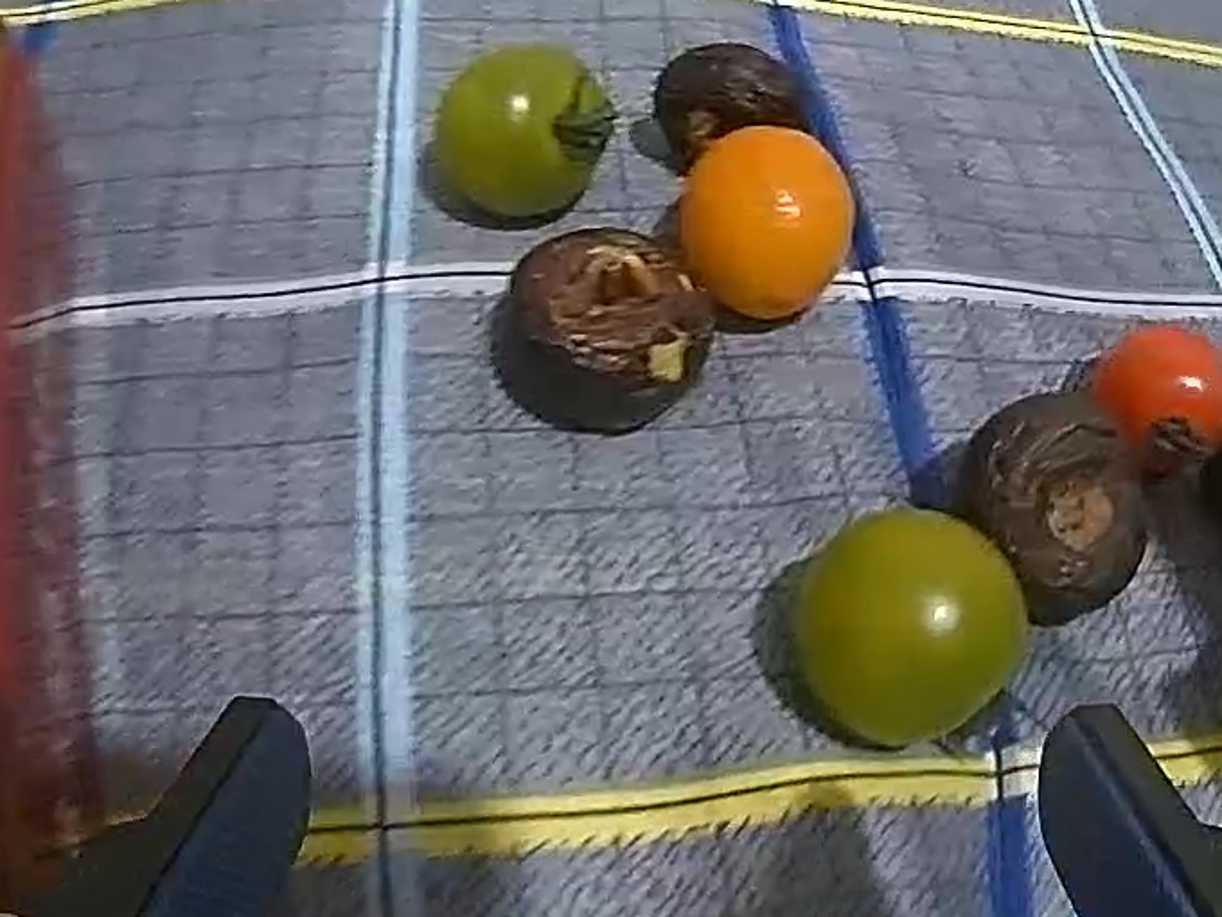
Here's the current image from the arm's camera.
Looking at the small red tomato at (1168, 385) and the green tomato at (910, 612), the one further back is the small red tomato.
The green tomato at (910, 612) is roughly thirty-six millimetres across.
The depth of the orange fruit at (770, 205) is two hundred seven millimetres.
